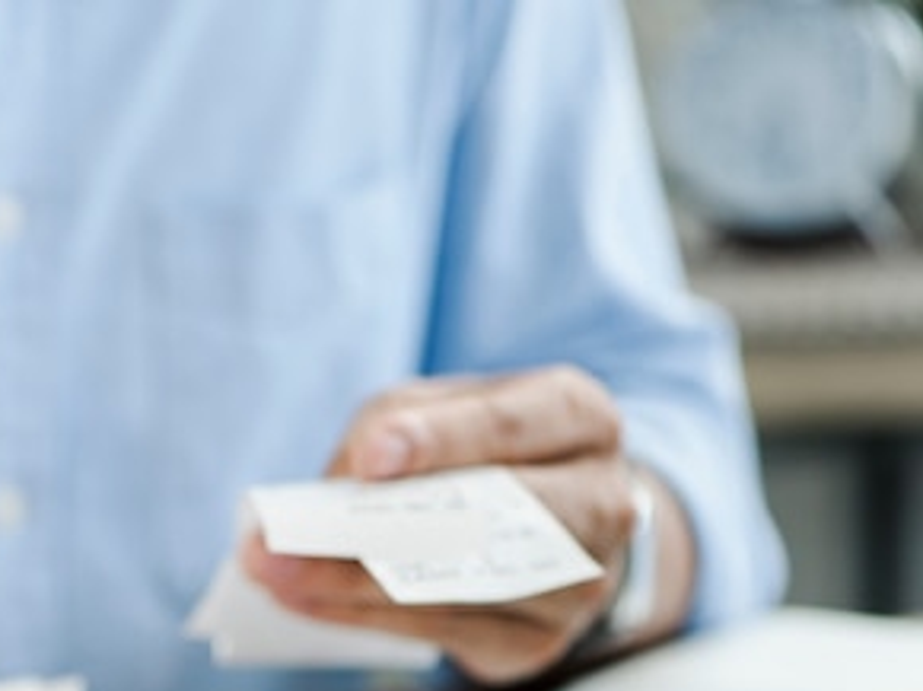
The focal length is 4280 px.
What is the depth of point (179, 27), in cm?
143.1
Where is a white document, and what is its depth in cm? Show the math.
Pixel: (396, 555)
Edge pixels: (186, 622), (561, 523)
Span in pixels = √((561 - 186)² + (622 - 523)²) = 388 px
Real span ≈ 10.3 cm
Distance from the camera = focal length · real span / span in pixels = 4280 · 10.3 / 388 = 113.6 cm
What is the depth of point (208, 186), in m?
1.45
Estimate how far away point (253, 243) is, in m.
1.46
